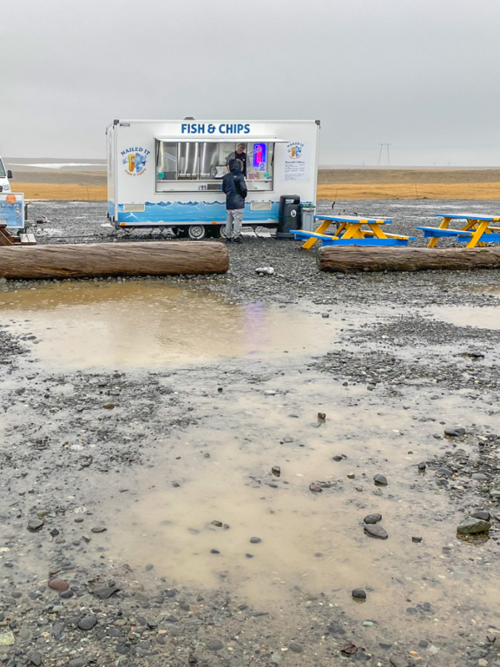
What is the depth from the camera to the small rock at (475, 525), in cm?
346.7
